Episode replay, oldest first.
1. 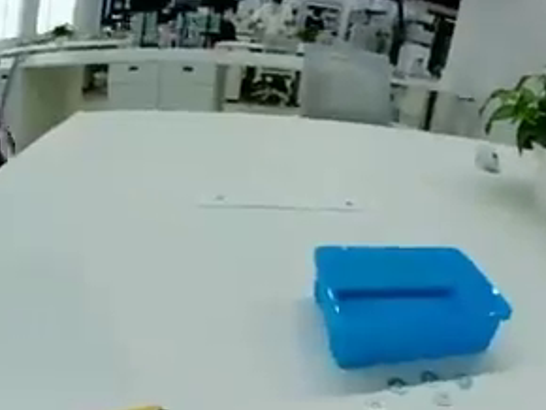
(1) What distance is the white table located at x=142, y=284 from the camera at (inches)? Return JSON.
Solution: {"estimate_in": 15.7}
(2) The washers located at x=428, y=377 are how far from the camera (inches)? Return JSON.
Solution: {"estimate_in": 11.8}
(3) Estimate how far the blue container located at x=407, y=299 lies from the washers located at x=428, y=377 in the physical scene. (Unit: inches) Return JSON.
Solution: {"estimate_in": 4.3}
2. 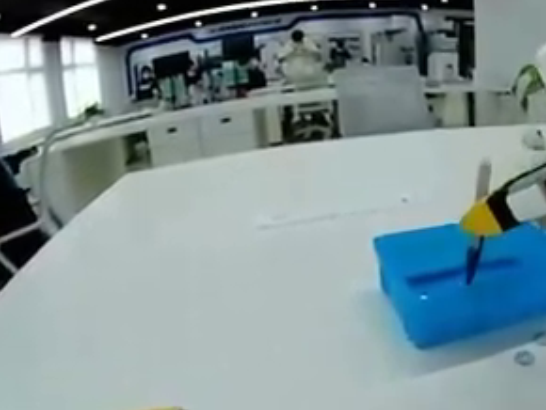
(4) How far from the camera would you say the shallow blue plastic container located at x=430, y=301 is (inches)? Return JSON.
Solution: {"estimate_in": 10.7}
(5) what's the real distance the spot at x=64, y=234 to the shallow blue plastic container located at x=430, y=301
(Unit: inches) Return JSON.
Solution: {"estimate_in": 28.4}
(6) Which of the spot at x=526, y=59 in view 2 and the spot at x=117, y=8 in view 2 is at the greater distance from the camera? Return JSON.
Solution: {"estimate": "spot at x=117, y=8 in view 2"}
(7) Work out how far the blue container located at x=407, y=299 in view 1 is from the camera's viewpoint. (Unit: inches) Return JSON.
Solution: {"estimate_in": 15.6}
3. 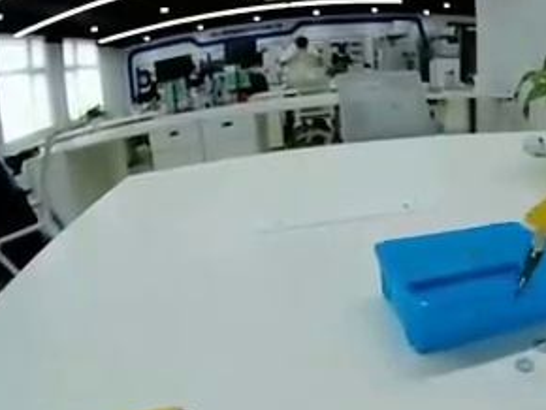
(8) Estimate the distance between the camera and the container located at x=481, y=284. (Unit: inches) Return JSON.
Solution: {"estimate_in": 13.9}
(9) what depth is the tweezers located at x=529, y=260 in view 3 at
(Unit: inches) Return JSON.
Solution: {"estimate_in": 8.5}
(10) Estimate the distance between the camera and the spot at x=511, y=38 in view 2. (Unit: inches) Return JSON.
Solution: {"estimate_in": 101.7}
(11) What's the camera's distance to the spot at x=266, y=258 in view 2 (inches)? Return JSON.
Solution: {"estimate_in": 19.5}
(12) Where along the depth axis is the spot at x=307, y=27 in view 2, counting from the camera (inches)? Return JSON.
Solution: {"estimate_in": 192.9}
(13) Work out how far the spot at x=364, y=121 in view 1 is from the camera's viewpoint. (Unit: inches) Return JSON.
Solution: {"estimate_in": 69.9}
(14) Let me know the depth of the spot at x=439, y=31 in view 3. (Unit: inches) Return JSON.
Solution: {"estimate_in": 176.8}
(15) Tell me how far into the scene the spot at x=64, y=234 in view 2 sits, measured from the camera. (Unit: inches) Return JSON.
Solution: {"estimate_in": 29.0}
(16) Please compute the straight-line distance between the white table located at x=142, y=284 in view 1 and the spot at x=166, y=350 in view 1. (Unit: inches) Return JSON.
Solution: {"estimate_in": 3.9}
